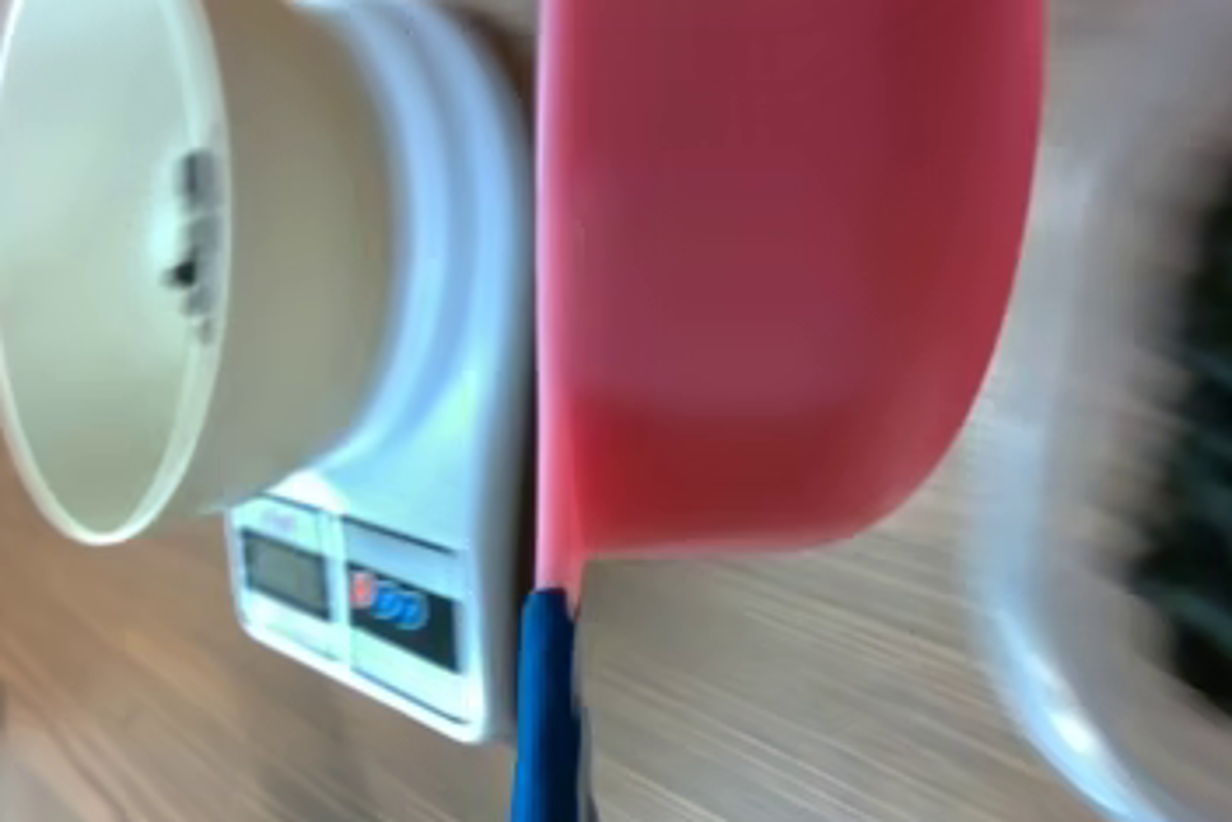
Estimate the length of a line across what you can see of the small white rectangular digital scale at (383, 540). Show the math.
True size ~ 21.3 cm
Opposite edges: (361, 691), (432, 5)
Size in pixels = sqrt((432 - 361)**2 + (691 - 5)**2) = 690 px
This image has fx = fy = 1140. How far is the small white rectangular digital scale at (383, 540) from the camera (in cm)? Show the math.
Distance = focal length * true size / size in pixels = 1140 * 21.3 / 690 = 35.2 cm
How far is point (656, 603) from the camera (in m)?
0.302
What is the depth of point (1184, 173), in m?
0.143
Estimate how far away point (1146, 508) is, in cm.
15.6
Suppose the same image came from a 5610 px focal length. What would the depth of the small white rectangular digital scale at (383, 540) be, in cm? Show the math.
Distance = focal length * true size / size in pixels = 5610 * 21.3 / 690 = 173.2 cm
